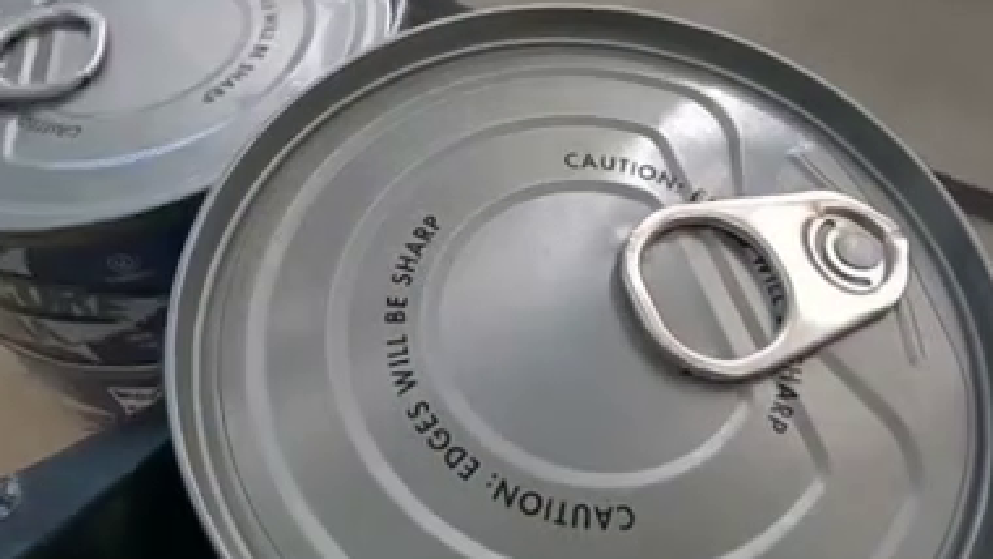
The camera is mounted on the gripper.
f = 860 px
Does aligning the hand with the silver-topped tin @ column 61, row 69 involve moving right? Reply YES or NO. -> NO
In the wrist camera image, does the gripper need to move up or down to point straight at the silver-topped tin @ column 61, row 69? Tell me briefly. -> Up in the wrist-cam view.
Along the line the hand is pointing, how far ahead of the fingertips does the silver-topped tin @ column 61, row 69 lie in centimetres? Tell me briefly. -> Approx. 3.0 cm.
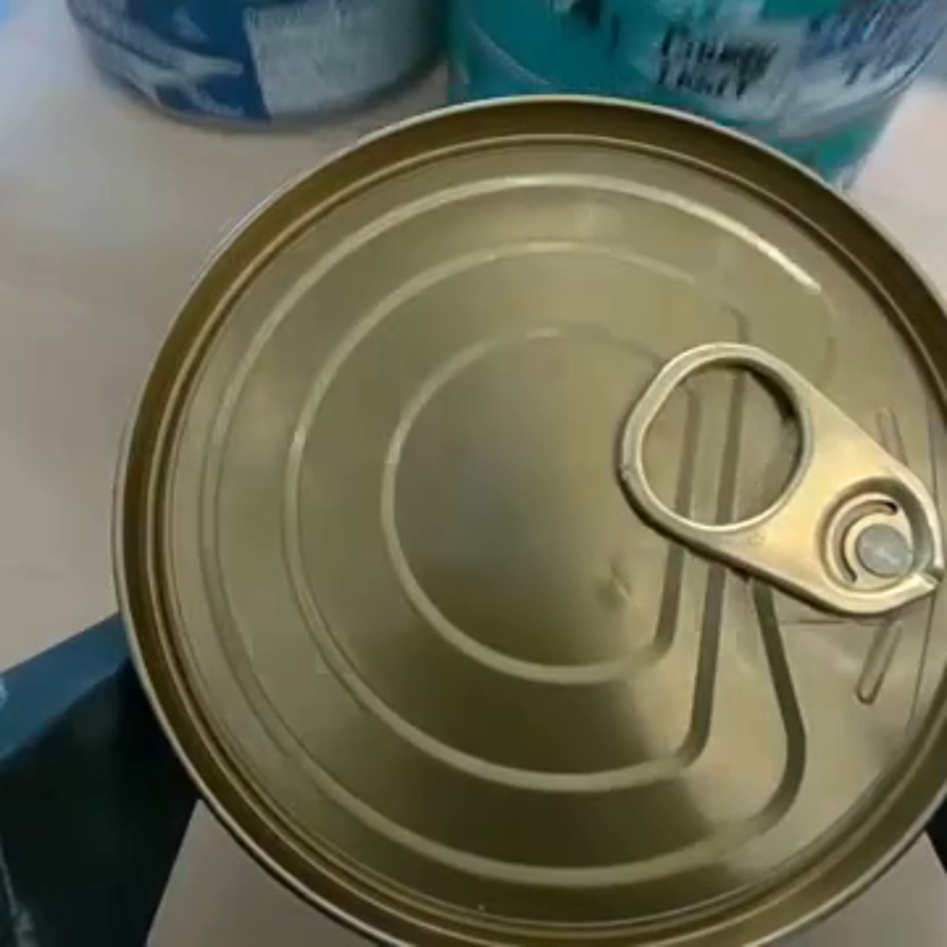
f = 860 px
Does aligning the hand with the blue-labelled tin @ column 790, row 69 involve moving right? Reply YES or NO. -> YES
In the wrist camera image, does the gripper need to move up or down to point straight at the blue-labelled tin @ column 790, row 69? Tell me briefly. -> Up in the wrist-cam view.
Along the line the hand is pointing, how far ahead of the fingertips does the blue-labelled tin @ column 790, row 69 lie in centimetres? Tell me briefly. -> Approx. 2.9 cm.
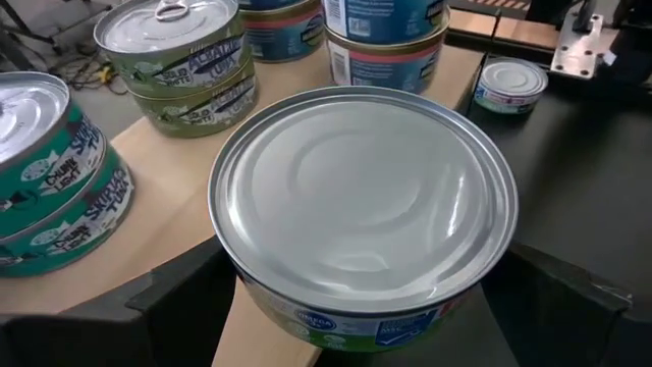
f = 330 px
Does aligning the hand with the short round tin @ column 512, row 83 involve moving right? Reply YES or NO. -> YES
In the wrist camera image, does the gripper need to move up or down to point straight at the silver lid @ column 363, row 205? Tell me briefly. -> Up in the wrist-cam view.
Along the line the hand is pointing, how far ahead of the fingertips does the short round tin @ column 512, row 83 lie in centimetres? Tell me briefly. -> Approx. 34.0 cm.
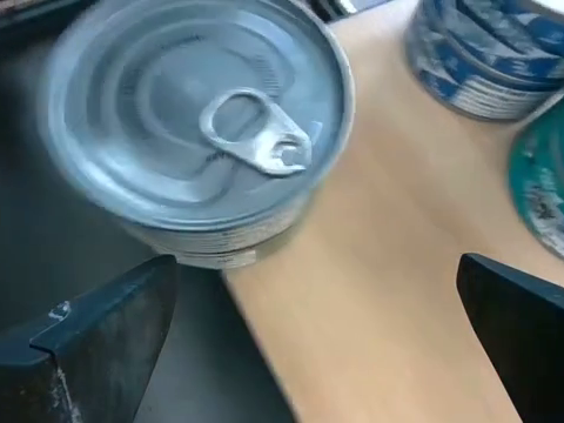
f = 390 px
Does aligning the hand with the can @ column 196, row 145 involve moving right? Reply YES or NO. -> NO
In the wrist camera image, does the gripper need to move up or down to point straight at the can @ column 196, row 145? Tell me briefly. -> Up in the wrist-cam view.
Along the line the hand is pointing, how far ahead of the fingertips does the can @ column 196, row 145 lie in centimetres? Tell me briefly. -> Approx. 1.1 cm.
